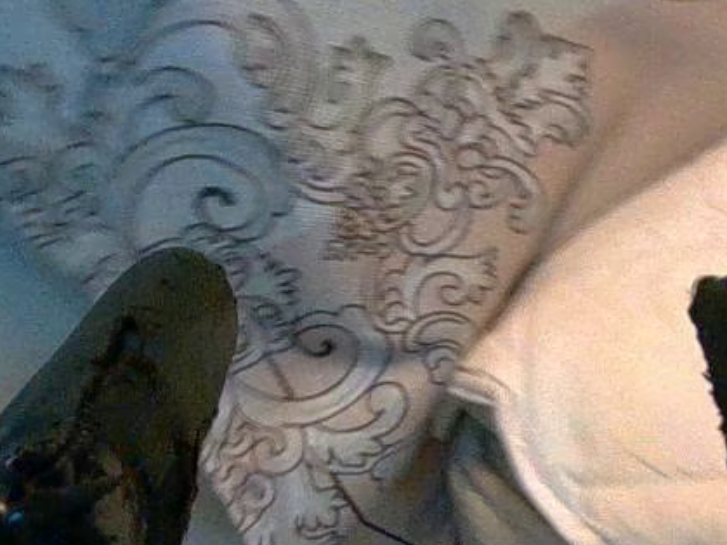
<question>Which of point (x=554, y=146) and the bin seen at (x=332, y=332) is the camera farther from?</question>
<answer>Not in frame</answer>
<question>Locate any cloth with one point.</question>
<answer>(x=379, y=167)</answer>
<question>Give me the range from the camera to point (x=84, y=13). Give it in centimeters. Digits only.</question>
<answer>19.6</answer>
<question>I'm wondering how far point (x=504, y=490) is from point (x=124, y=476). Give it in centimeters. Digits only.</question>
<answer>24.7</answer>
